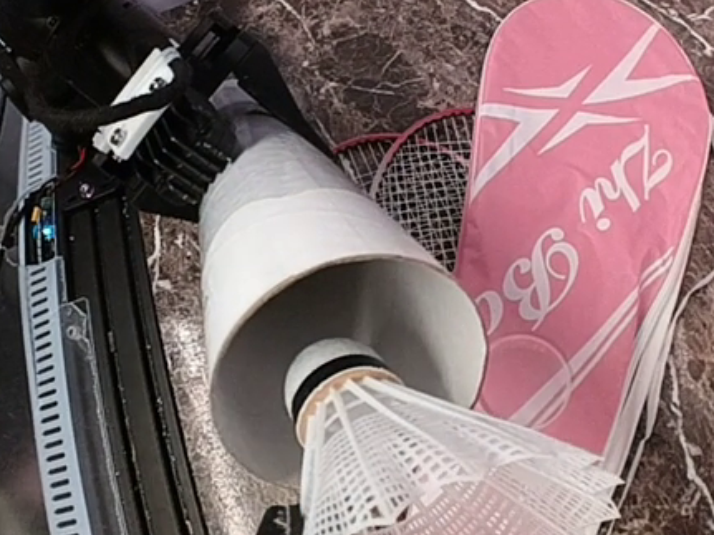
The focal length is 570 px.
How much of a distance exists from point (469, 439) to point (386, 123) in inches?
16.48

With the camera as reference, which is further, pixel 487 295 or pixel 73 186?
pixel 73 186

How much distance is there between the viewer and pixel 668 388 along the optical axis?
14.37 inches

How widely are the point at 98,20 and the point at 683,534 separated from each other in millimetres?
466

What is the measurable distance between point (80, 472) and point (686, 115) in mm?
584

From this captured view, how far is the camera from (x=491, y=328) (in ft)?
1.23

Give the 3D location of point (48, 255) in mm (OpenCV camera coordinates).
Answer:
(-280, -8, 466)

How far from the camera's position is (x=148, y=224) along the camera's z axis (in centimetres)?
47.3

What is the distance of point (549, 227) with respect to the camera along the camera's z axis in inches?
16.00

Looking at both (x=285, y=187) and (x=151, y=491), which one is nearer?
(x=285, y=187)

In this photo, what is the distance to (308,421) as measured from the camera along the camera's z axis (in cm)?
12.2

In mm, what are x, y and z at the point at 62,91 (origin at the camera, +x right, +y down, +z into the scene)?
(-145, -87, 245)

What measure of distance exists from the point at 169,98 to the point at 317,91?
352mm

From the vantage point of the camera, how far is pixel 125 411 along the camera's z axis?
400 mm

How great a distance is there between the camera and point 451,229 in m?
0.43

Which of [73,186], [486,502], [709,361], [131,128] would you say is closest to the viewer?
[486,502]

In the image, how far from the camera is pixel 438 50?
1.732ft

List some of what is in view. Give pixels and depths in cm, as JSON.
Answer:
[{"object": "pink bag", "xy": [582, 173], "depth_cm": 43.1}, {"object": "tilted tube", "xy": [284, 255], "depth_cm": 12.0}]
